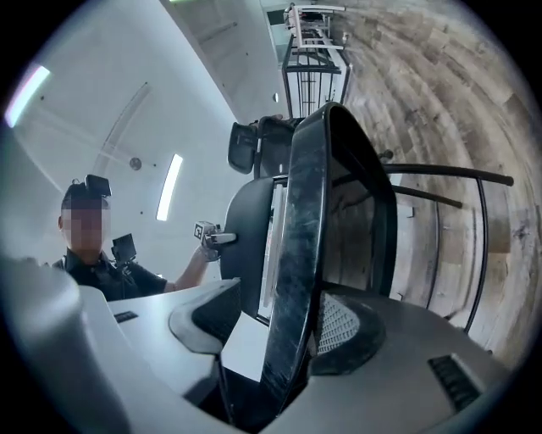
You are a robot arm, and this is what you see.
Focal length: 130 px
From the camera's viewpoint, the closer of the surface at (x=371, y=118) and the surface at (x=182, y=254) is the surface at (x=371, y=118).
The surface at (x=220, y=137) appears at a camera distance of 325 cm.
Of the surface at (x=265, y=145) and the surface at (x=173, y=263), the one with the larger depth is the surface at (x=173, y=263).
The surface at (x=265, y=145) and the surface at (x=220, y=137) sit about 349 cm from each other.
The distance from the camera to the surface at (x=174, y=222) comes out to 272 cm.
